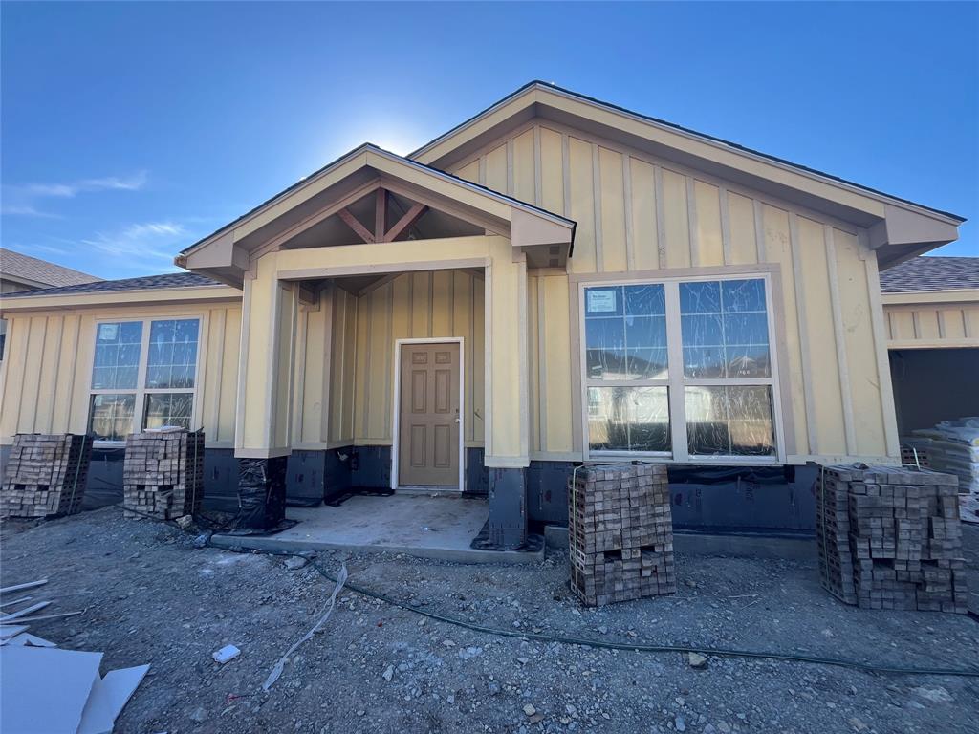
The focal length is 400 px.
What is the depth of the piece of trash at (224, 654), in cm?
234.4
